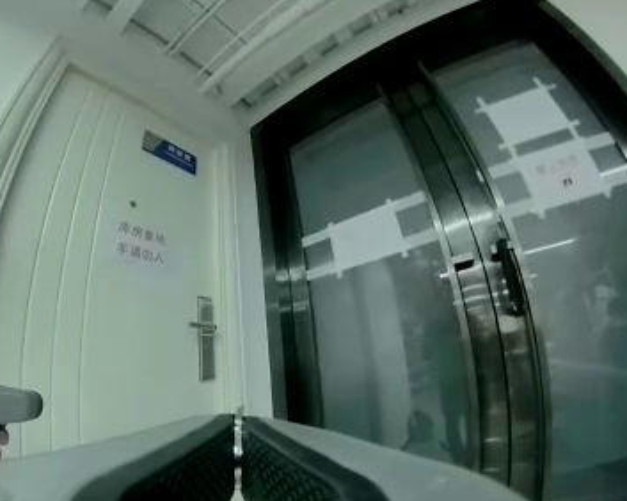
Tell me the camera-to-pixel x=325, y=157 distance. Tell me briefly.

The range from the camera to pixel x=325, y=157 is 142 cm.

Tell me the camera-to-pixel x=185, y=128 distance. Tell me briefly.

The range from the camera to pixel x=185, y=128 is 111 cm.

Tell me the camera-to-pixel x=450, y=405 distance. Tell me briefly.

The range from the camera to pixel x=450, y=405 is 85 cm.

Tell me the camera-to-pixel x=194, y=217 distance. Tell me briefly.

The range from the camera to pixel x=194, y=217 is 103 cm.

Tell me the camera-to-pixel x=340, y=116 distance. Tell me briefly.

The range from the camera to pixel x=340, y=116 is 144 cm.

